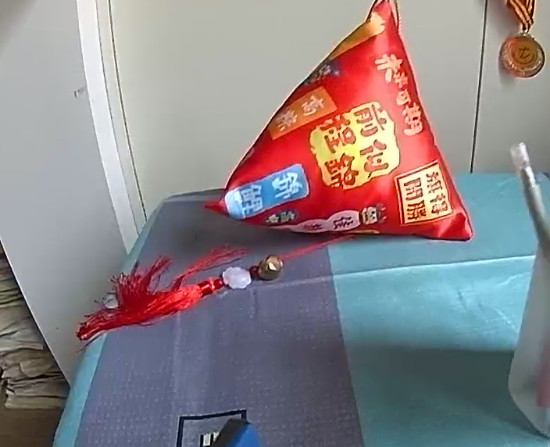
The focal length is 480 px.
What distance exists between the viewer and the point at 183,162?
715 mm

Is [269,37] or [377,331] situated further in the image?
[269,37]

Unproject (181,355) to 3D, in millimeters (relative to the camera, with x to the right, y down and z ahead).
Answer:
(-63, 81, 297)

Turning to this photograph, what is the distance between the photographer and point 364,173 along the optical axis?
338 millimetres

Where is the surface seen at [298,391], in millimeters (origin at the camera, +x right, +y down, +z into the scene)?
(11, 94, 260)

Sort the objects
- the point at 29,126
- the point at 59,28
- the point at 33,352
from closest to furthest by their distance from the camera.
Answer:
the point at 59,28 → the point at 29,126 → the point at 33,352

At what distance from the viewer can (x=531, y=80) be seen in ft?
2.053

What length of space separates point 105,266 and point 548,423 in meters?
0.668

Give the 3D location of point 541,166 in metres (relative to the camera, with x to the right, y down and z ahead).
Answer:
(0.424, -0.106, 0.692)

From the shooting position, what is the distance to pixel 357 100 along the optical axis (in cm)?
33.6

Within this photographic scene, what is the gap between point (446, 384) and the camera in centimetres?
24.7

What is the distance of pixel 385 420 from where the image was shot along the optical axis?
0.233 metres

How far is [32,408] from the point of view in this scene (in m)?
0.991

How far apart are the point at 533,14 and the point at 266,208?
20.65 inches

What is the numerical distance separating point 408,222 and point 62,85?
1.645 feet

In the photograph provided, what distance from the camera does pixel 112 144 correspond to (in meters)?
0.677

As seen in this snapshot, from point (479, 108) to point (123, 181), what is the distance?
0.543 m

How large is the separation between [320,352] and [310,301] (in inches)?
1.96

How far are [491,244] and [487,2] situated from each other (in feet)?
1.345

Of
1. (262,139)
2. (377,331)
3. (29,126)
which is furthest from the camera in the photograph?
(29,126)

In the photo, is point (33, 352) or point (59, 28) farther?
point (33, 352)

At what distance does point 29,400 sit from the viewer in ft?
3.249

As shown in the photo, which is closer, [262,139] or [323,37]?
[262,139]
